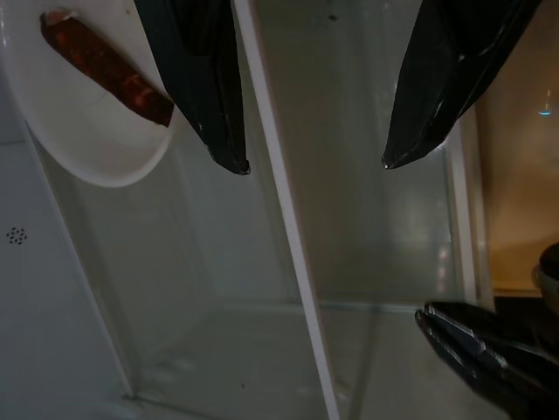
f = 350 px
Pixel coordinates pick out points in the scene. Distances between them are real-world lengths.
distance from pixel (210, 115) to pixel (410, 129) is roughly 2 in
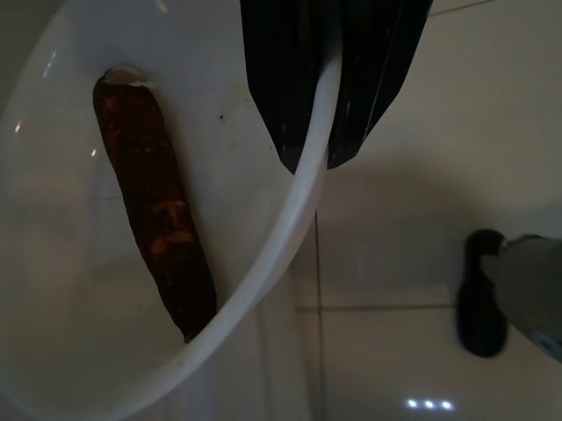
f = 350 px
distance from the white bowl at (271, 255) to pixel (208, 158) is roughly 3 in
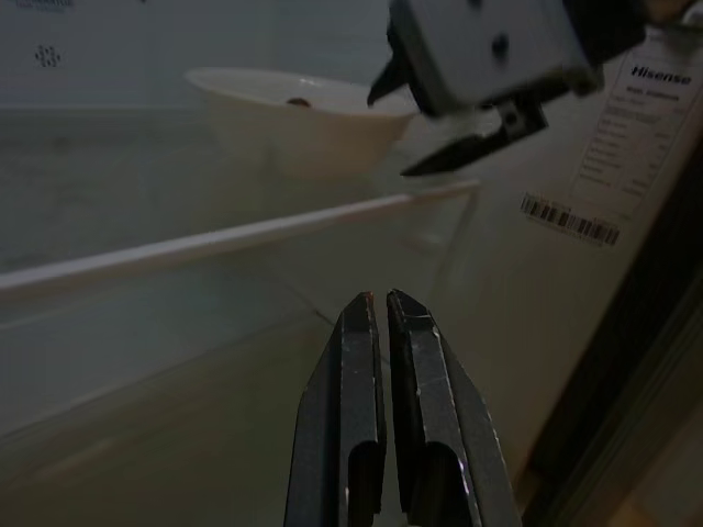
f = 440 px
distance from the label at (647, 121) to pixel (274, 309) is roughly 17 in
